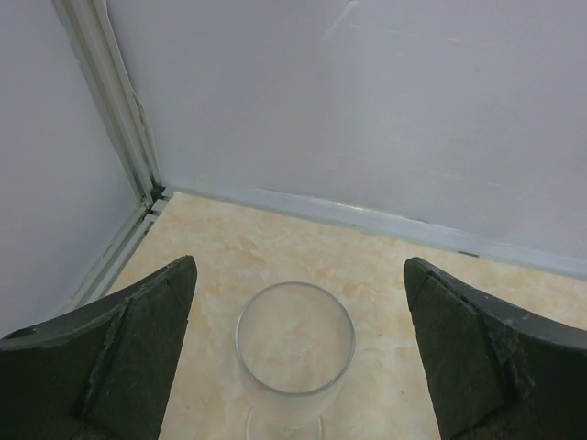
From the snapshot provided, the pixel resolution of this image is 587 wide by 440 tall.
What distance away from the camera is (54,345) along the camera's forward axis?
66 millimetres

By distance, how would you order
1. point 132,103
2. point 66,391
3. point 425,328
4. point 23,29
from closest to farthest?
point 66,391 < point 425,328 < point 23,29 < point 132,103

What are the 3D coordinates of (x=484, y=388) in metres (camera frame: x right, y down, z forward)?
(0.044, 0.040, 0.084)

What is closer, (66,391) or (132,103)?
(66,391)

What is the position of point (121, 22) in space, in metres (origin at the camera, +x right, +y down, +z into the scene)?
(-0.186, -0.209, 0.373)

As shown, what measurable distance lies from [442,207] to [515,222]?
0.090 m

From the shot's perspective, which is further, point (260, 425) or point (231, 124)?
point (231, 124)

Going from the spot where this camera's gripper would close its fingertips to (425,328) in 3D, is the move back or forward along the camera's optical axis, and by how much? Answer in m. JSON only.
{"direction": "back", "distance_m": 0.025}

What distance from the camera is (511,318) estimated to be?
0.275ft

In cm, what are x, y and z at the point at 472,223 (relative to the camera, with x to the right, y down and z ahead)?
(22.5, 0.3, 45.9)

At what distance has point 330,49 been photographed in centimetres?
34.4

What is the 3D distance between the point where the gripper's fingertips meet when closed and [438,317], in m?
0.058

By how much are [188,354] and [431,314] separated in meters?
0.301

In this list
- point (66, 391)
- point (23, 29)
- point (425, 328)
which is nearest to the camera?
point (66, 391)

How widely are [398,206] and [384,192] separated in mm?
29

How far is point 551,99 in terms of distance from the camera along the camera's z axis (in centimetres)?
32.8

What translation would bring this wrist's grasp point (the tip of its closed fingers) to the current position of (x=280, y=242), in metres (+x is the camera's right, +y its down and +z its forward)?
(-0.023, 0.008, 0.302)

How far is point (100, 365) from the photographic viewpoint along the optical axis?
80mm

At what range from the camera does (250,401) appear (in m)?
0.330

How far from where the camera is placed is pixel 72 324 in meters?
0.080

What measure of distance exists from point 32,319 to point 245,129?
1.040ft

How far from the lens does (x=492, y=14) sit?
0.289 m

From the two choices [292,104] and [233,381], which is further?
[292,104]

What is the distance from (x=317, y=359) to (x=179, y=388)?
13.5 cm

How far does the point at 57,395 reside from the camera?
6.6cm

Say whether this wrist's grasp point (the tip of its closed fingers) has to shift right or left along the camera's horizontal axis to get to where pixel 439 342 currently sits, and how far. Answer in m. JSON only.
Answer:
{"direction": "right", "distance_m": 0.043}

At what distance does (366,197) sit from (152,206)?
0.299 metres
